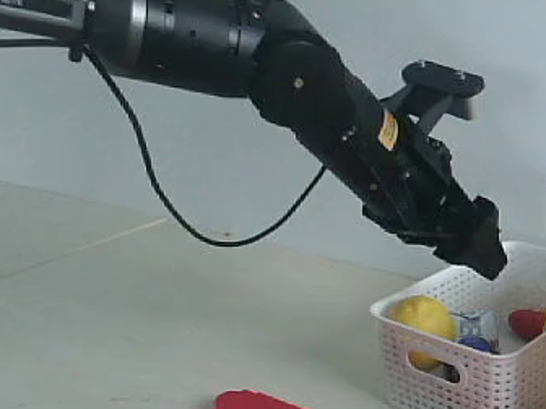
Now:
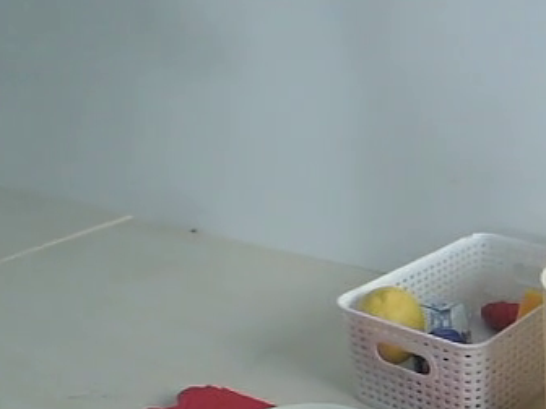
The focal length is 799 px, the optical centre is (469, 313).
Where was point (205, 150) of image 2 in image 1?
[241, 156]
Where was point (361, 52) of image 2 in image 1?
[394, 63]
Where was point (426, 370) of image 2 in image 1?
[456, 379]
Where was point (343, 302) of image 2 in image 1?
[376, 311]
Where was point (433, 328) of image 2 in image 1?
[463, 336]
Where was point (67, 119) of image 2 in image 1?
[107, 125]
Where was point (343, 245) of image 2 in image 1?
[374, 251]
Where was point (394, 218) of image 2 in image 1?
hidden
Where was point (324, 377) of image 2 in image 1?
[356, 383]
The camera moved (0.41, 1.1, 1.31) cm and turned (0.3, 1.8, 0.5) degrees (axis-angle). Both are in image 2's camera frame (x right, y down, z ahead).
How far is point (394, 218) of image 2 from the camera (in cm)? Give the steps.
Match in image 1: hidden, so can't triangulate
Depth ≈ 90.2 cm
